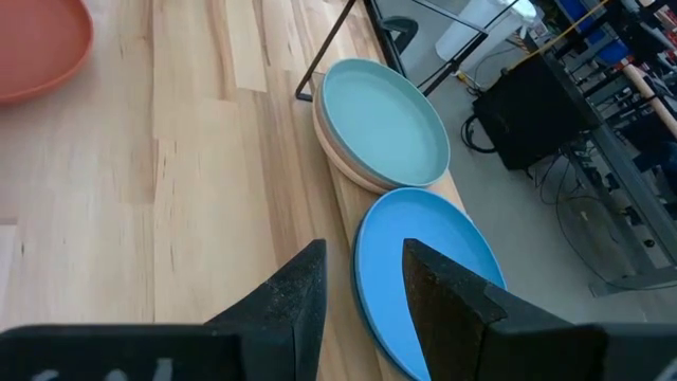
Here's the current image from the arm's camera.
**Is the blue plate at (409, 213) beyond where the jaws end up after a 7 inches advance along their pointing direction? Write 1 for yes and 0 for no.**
1

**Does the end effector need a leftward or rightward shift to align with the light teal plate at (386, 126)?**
Right

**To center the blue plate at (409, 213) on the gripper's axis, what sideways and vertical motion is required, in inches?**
2.8 inches to the right, 4.0 inches down

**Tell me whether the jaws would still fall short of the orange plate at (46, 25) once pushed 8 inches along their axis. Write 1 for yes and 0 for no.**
1

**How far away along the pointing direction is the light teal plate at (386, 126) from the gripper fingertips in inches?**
14.6 inches

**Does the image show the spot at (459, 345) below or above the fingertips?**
Below

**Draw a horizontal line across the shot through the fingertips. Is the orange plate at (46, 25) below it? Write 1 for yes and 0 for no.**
0

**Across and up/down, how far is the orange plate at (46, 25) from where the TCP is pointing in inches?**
11.7 inches to the left, 3.6 inches up

